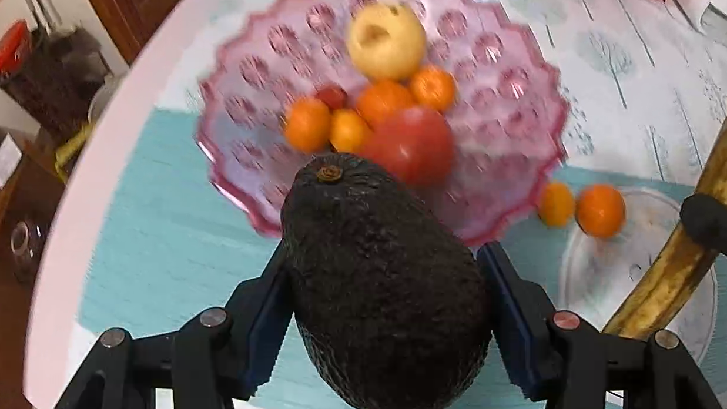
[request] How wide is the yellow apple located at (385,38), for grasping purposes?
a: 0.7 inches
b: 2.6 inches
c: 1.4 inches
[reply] b
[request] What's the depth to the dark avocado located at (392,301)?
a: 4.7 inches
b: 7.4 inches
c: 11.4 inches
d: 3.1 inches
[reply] d
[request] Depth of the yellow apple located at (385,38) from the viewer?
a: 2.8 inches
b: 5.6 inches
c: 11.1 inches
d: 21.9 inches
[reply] c
